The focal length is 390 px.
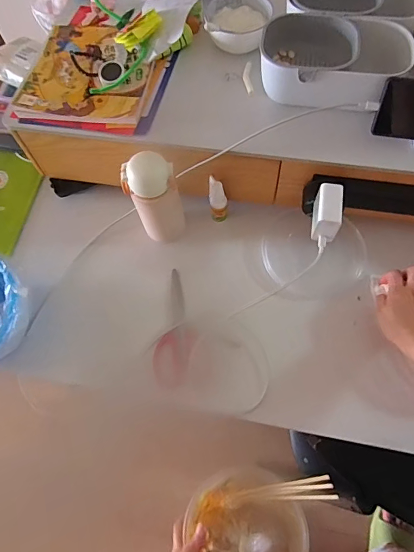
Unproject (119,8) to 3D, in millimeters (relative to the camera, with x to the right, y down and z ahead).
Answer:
(-162, -500, 701)

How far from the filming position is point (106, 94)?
604mm

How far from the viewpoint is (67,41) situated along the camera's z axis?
2.179ft

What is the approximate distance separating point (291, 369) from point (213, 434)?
719mm

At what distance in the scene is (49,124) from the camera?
0.60 meters

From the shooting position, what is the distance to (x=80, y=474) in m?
1.31

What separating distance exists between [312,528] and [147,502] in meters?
0.51

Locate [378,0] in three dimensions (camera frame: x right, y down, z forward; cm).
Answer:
(26.6, -42.5, 57.2)

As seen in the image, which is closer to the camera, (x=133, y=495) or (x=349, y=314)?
(x=349, y=314)

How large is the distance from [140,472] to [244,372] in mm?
892

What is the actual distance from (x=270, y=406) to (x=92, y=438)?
97.3 centimetres

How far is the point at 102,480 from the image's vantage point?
1.30 meters

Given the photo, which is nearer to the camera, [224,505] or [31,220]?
[224,505]

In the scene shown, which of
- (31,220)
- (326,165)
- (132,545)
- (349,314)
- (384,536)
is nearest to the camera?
(326,165)

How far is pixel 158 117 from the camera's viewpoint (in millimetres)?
591

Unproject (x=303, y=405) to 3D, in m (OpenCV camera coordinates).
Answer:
(0.146, 0.193, 0.585)

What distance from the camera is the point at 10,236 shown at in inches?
29.39

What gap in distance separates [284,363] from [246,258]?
18.9 centimetres

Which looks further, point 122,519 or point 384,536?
point 122,519

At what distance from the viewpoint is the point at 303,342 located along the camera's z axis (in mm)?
614

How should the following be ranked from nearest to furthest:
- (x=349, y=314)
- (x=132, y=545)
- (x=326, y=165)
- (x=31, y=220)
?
(x=326, y=165) → (x=349, y=314) → (x=31, y=220) → (x=132, y=545)

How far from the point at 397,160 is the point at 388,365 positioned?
31.1cm

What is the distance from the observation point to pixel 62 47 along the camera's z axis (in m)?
0.66
